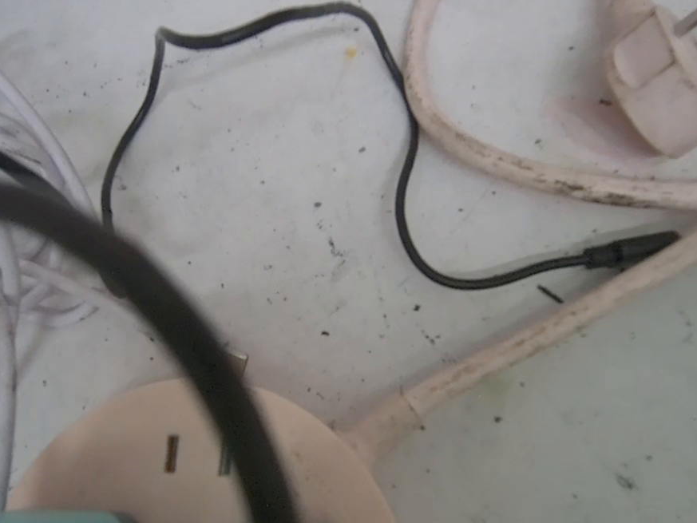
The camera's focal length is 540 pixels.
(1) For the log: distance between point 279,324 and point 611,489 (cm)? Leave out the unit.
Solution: 9.7
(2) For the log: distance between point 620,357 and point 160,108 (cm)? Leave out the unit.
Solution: 16.2
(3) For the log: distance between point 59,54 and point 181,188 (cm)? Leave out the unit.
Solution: 7.6
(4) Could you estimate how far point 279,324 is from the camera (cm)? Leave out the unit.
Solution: 15.9
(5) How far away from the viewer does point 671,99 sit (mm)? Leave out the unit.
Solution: 158
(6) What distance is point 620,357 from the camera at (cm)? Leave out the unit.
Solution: 15.4
